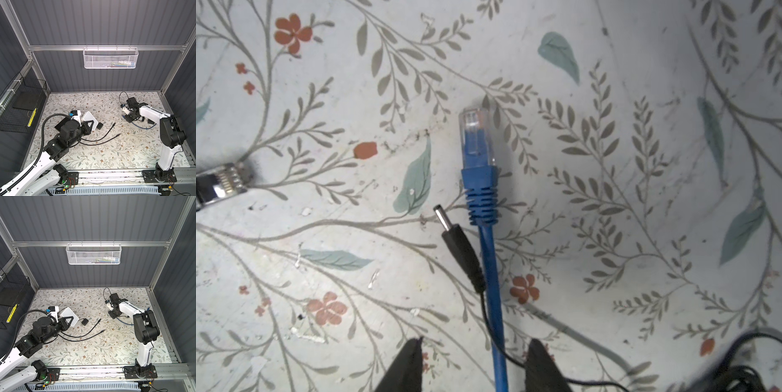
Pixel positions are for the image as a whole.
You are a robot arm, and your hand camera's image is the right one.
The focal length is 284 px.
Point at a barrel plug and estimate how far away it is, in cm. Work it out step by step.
Pixel: (457, 244)
Edges: (436, 205), (484, 290)
Apparent span = √((484 - 436)² + (290 - 205)²) = 98 px
Actual span ≈ 4.0 cm
Distance = focal length × actual span / apparent span = 284 × 4.0 / 98 = 11.6 cm
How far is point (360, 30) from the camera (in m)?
0.110
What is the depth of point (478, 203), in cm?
11.3
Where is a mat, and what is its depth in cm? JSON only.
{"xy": [653, 208], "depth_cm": 13.6}
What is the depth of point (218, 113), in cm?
10.9
